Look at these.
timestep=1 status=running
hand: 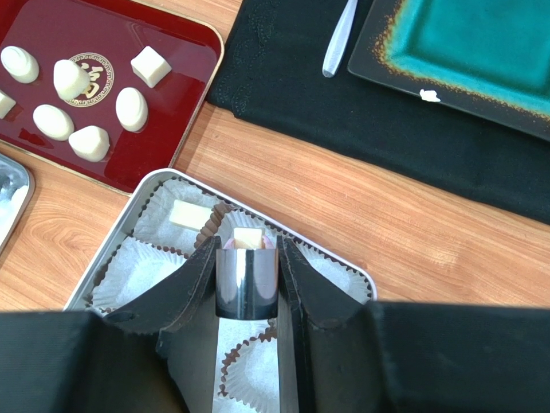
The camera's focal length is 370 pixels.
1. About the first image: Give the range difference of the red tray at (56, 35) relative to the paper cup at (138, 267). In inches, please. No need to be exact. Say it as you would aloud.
Two inches.
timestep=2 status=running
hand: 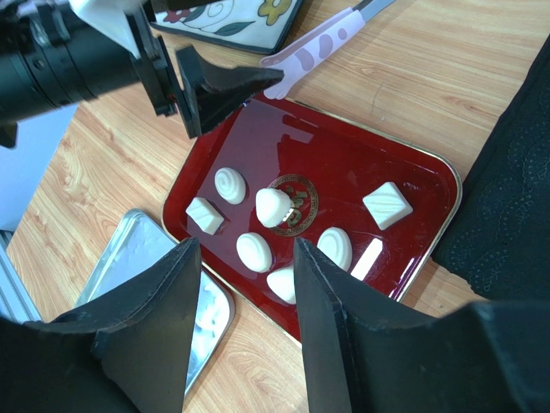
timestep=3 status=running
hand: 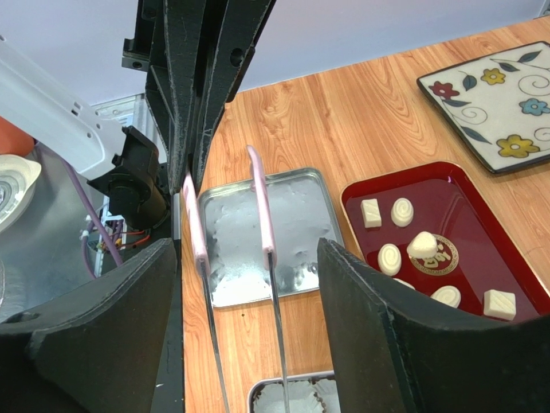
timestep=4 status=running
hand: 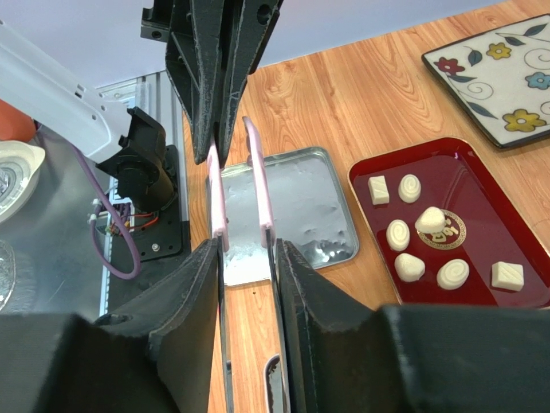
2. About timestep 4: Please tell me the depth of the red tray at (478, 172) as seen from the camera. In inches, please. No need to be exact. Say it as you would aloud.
Nineteen inches.
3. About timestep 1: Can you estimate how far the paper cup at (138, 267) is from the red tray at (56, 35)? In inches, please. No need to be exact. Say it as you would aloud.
Ten inches.
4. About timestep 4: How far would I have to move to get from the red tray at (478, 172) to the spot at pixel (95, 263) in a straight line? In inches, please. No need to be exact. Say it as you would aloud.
Twenty-one inches.
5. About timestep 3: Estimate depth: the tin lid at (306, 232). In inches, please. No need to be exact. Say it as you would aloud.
Twenty inches.
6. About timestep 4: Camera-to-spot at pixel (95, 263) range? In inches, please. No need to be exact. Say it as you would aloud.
Twenty inches.
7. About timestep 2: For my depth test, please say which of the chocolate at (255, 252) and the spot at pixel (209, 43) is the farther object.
The spot at pixel (209, 43).
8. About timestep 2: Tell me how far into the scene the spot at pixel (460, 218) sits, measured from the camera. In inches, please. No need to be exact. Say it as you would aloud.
Ten inches.
